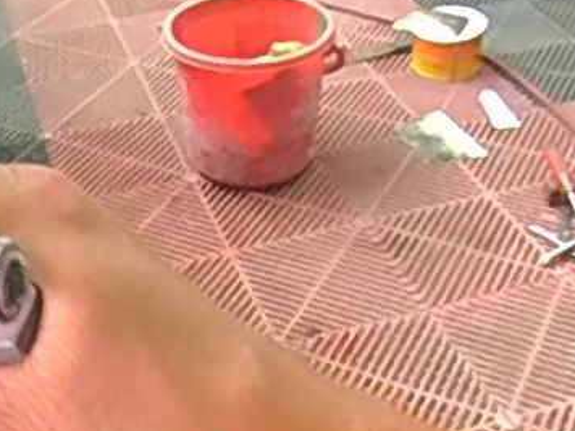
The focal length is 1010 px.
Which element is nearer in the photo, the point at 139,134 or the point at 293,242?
the point at 293,242

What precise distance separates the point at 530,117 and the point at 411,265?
465 mm

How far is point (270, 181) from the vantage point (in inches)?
59.32

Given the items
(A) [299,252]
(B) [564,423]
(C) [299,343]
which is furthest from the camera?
(A) [299,252]

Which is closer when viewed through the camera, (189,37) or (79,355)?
(79,355)

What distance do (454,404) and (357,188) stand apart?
469mm

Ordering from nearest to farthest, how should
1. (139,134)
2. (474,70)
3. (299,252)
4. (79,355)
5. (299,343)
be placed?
(79,355), (299,343), (299,252), (139,134), (474,70)

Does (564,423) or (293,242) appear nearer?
(564,423)

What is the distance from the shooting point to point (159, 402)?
0.602ft

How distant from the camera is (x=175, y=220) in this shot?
4.824 feet

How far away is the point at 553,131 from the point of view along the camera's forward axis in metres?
1.66

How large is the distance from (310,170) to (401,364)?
0.43 metres

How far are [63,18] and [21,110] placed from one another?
1.384 ft

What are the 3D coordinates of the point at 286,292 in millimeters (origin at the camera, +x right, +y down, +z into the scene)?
(-2, 102, 1334)

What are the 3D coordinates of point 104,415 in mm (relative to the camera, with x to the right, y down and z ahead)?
(-33, 36, 179)

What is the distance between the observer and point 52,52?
1.98m

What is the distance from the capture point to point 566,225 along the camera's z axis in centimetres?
143.7

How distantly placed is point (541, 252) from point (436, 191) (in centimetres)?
20.8

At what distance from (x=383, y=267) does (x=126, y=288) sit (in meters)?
1.20

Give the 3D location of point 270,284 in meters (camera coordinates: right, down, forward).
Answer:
(-0.024, 0.092, 1.347)

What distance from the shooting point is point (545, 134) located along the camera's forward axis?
164.5 cm

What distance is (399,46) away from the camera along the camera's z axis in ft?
6.23

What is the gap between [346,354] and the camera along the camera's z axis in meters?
1.25
